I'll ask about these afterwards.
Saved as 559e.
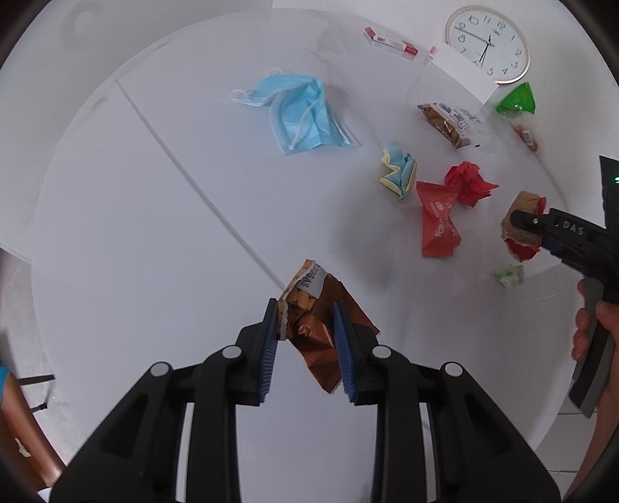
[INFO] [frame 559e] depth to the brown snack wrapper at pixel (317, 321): 11.3cm
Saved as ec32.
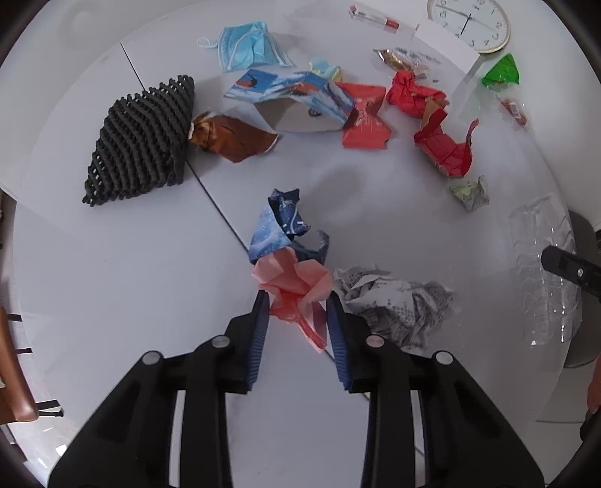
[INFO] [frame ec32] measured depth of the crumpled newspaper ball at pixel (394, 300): 10.3cm
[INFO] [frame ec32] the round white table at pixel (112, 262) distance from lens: 12.8cm
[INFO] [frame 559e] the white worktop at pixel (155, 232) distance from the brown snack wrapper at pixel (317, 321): 15.5cm
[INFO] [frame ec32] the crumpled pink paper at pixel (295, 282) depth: 11.8cm
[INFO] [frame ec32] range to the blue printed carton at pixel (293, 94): 14.7cm
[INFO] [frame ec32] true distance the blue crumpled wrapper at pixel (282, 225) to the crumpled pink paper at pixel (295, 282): 3.1cm
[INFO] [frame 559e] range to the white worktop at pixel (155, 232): 17.4cm
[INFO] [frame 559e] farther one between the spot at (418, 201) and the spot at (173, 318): The spot at (418, 201)
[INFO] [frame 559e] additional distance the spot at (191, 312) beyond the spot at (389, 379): 9.8cm
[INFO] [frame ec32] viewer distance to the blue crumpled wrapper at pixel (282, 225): 10.6cm
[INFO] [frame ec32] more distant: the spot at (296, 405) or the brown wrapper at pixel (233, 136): The brown wrapper at pixel (233, 136)
